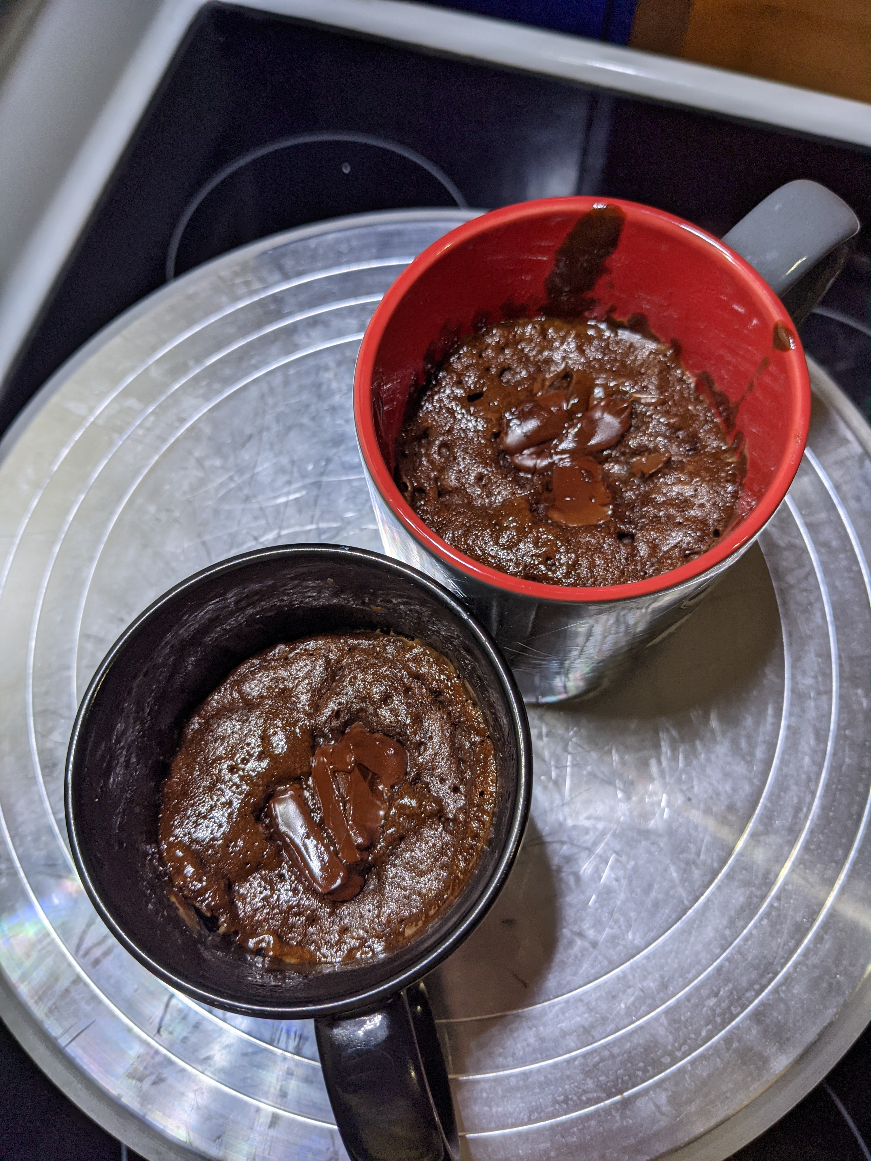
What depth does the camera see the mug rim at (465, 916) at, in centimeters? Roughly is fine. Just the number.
18
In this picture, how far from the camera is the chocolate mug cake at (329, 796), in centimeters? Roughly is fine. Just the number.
21
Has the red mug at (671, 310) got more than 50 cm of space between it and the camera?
no
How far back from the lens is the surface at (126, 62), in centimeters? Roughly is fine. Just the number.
31
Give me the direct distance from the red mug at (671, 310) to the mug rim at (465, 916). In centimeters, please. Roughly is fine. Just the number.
13
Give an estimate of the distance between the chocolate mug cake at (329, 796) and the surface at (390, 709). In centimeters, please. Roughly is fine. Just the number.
2
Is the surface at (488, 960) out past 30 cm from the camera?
no
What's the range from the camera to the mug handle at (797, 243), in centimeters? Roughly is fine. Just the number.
21
